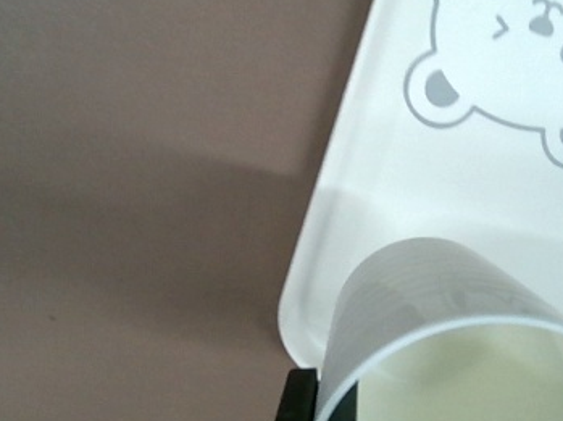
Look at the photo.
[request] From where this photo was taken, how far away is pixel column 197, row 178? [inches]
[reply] 10.3 in.
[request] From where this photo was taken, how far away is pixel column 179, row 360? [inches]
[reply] 11.0 in.
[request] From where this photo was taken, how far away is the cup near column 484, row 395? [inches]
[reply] 8.1 in.
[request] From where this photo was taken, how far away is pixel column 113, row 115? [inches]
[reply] 10.0 in.
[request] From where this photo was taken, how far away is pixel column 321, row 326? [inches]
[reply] 10.5 in.
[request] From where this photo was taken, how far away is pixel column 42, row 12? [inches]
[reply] 9.7 in.
